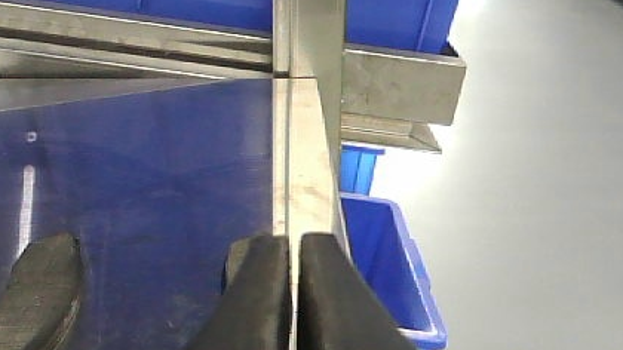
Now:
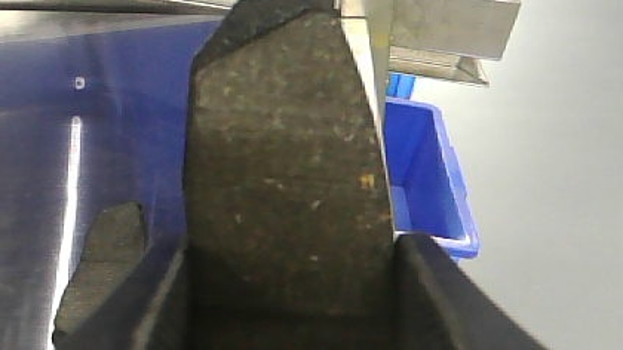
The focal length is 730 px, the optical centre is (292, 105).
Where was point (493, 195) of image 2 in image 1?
[458, 302]
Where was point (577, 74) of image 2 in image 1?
[532, 182]
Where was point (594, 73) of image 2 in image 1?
[547, 180]
